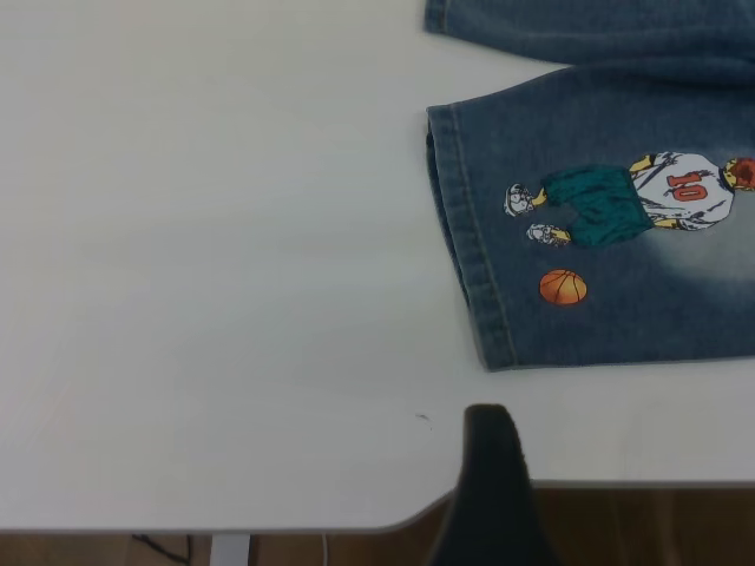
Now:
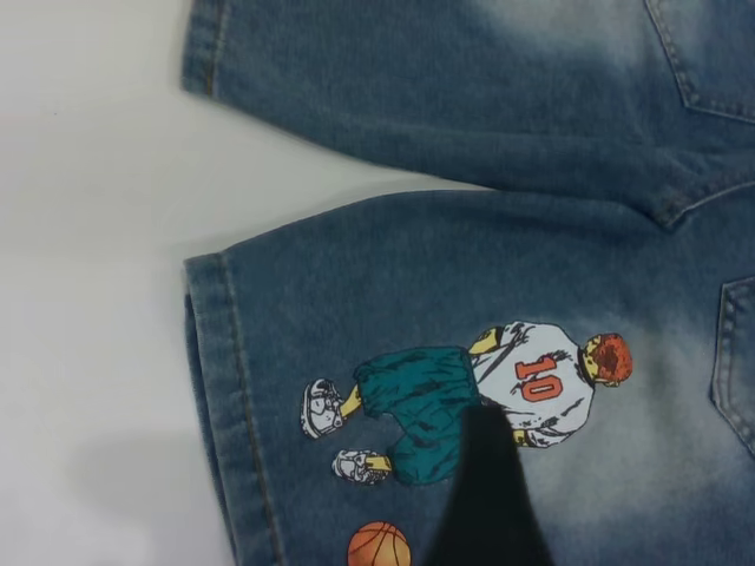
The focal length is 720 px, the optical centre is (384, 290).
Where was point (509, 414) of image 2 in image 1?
[663, 209]
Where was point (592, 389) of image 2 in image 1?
[732, 194]
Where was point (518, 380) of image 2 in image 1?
[669, 187]
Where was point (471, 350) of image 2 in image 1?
[630, 169]
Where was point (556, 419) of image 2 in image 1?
[703, 213]
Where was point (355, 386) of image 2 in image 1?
[542, 188]
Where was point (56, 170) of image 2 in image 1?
[346, 75]
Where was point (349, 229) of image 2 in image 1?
[536, 97]
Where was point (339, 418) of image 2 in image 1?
[530, 205]
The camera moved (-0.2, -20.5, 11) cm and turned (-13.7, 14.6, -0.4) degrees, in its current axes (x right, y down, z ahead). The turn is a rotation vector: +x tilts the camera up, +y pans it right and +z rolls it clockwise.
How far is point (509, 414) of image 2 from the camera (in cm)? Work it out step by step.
Same point in image 1: (663, 209)
Lens distortion: small
Without the rotation = (663, 209) rotated by (13.7, -14.6, 0.4) degrees = (477, 38)
Shift in y = 38 - 414 = -376 px
Pixels from centre = 38 - 290 = -252 px
Depth = (focal length · move down - pixels from centre · move ahead) / shift = (720 · (-20.5) - (-252) · 11) / (-376) = (-14760 - (-2772)) / (-376) = -11988 / (-376) = 31.9 cm
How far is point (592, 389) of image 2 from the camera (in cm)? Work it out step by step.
Same point in image 1: (732, 194)
Lens distortion: small
Without the rotation = (732, 194) rotated by (13.7, -14.6, 0.4) degrees = (541, 27)
Shift in y = 27 - 389 = -362 px
Pixels from centre = 27 - 290 = -263 px
Depth = (focal length · move down - pixels from centre · move ahead) / shift = (720 · (-20.5) - (-263) · 11) / (-362) = (-14760 - (-2893)) / (-362) = -11867 / (-362) = 32.8 cm
